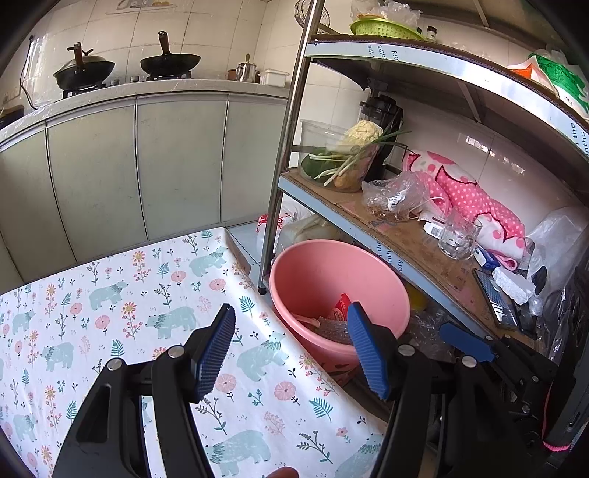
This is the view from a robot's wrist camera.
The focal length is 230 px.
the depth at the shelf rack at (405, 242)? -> Around 40.7 cm.
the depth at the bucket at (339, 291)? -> Around 46.1 cm.
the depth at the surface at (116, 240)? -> Around 79.4 cm.
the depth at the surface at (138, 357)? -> Around 18.7 cm.
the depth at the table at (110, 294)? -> Around 23.3 cm.
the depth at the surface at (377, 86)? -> Around 61.4 cm.
